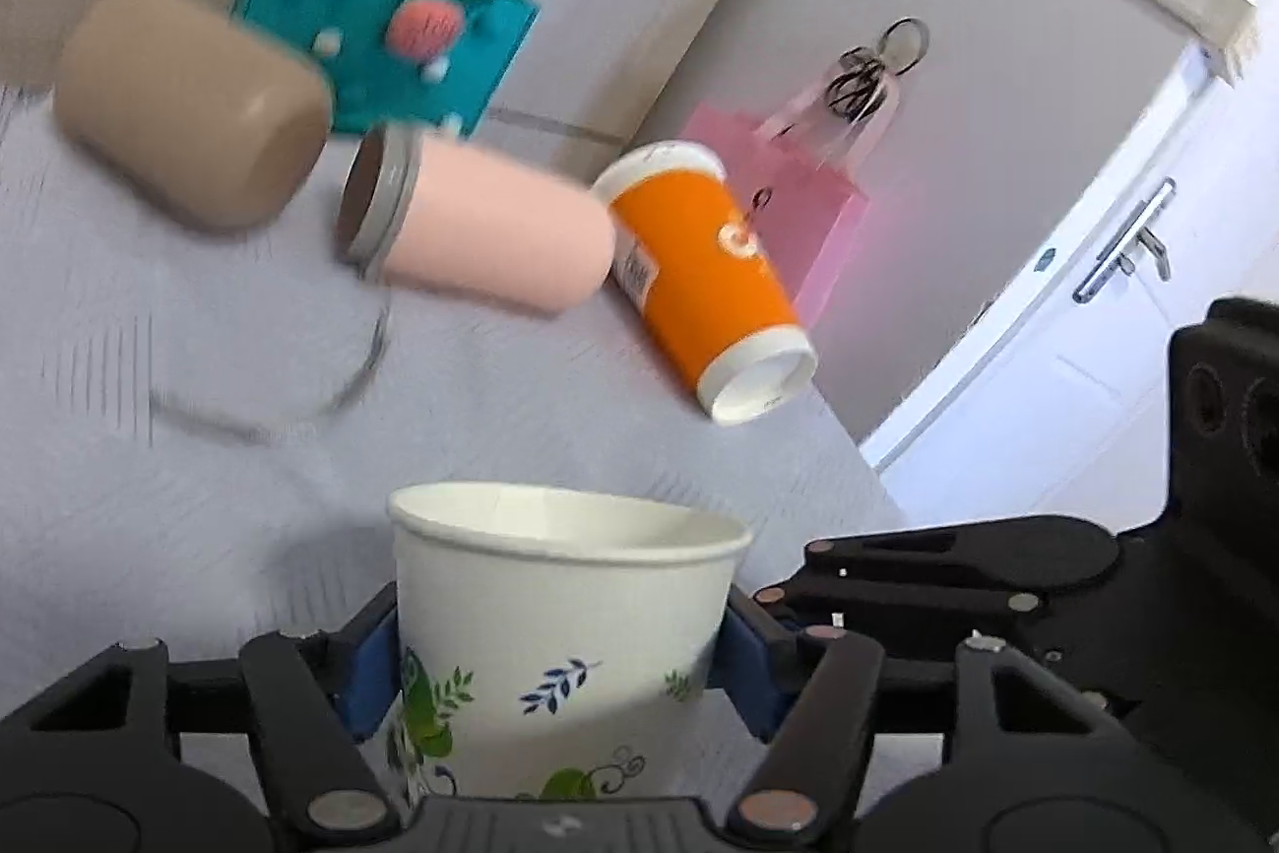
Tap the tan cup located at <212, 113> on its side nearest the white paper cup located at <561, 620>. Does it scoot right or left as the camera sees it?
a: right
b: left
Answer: b
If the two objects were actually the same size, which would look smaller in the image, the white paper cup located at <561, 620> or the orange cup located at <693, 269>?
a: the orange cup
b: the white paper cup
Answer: a
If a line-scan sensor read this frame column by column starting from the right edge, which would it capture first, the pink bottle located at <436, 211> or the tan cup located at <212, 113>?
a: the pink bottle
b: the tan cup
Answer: a
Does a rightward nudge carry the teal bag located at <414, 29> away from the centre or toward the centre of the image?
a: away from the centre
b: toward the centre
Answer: b
